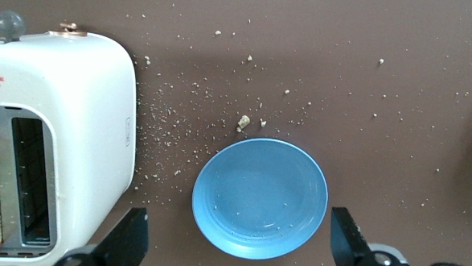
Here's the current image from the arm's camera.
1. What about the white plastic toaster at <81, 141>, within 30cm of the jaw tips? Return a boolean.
true
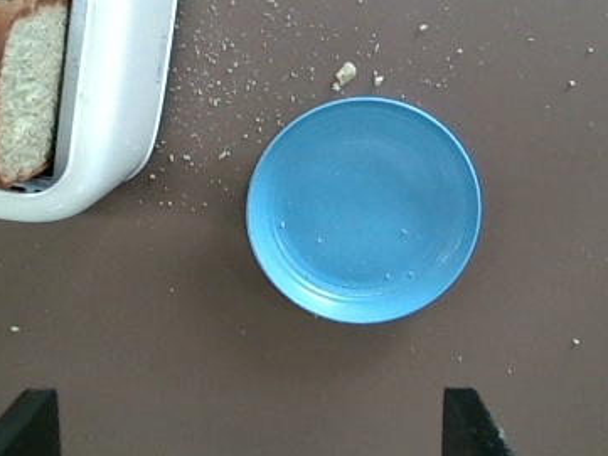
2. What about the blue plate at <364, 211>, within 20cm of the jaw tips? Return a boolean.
false
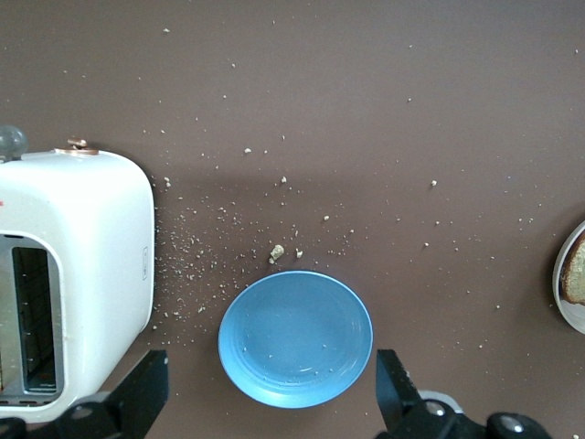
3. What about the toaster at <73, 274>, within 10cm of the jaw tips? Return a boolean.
false
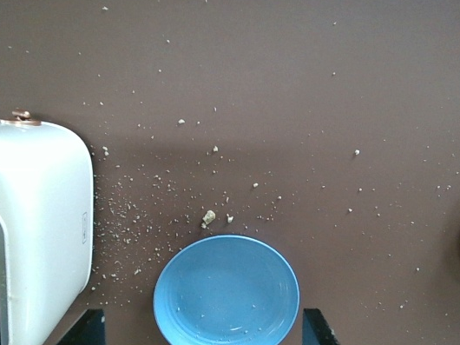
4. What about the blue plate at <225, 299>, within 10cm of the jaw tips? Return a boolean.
false
